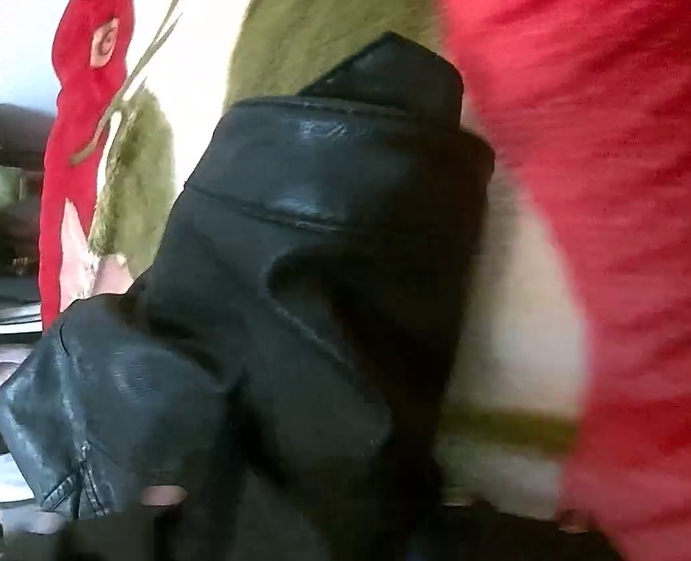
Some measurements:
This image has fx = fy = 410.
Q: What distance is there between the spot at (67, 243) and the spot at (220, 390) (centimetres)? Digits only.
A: 38.8
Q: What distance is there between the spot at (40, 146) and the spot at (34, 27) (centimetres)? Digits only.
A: 66.4
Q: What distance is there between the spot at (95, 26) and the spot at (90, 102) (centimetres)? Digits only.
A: 13.5
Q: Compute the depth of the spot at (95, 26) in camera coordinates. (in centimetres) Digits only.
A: 37.5
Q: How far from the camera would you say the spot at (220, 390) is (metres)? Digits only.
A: 0.090
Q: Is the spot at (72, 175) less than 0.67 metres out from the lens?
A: yep
